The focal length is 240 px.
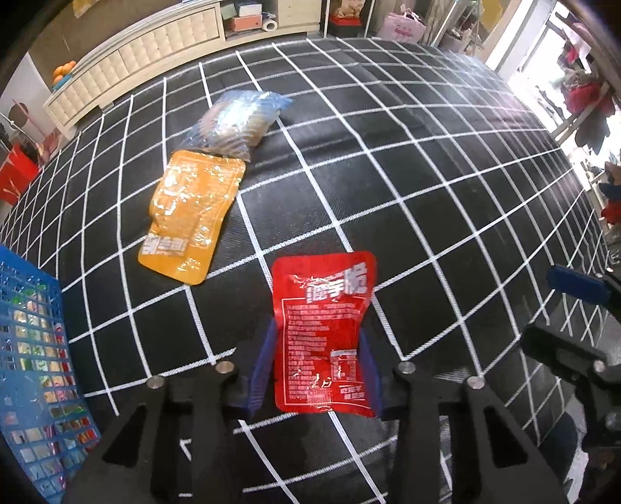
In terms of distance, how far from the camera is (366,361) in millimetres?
84

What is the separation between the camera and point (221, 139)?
0.439ft

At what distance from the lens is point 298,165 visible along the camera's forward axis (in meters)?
0.146

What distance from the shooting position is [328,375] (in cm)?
9.7

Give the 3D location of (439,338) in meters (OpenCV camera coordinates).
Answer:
(0.072, 0.045, 0.119)

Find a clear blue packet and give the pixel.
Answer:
[236,124]

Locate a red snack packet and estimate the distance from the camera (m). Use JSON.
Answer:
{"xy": [323, 333], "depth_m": 0.101}

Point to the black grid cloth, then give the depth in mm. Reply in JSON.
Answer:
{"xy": [426, 186], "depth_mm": 147}

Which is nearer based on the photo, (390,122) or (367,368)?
(367,368)

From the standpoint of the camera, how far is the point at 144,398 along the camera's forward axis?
0.053 meters

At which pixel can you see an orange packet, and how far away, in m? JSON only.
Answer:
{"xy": [192, 217], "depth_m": 0.128}

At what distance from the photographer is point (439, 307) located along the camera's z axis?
12.4 centimetres

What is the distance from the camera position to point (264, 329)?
96 mm

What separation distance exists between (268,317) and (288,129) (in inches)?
5.22

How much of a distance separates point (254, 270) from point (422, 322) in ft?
0.322

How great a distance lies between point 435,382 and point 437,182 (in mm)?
138

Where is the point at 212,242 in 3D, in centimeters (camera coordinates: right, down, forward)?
(-5.8, -1.0, 12.7)

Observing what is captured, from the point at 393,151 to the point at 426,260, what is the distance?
0.083 metres

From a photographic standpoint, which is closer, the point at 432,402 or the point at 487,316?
the point at 432,402

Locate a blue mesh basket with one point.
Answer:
[31, 365]

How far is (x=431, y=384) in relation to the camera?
63 millimetres

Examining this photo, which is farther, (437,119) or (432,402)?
(437,119)
